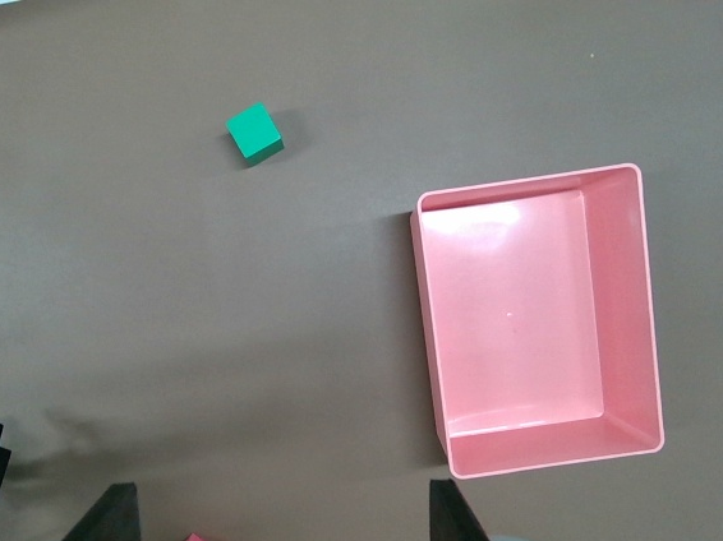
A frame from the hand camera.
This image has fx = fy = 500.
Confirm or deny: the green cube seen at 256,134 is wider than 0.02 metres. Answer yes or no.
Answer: Yes.
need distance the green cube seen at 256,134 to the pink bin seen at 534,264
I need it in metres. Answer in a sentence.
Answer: The real-world distance between the green cube seen at 256,134 and the pink bin seen at 534,264 is approximately 0.381 metres.
